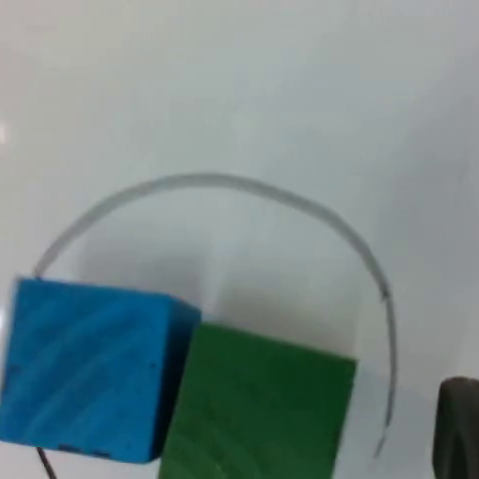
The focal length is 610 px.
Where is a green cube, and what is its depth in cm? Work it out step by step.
Position in the image: (259, 409)
Endpoints: (178, 399), (339, 437)
Size in pixels = √((339 − 178)² + (437 − 399)²) = 165 px
Actual size ≈ 4.7 cm
Distance from the camera = focal length × actual size / size in pixels = 610 × 4.7 / 165 = 17.4 cm
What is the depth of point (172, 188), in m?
0.23
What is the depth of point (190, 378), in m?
0.18
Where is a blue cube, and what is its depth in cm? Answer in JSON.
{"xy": [85, 370], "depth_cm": 17.7}
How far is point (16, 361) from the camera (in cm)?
18.1
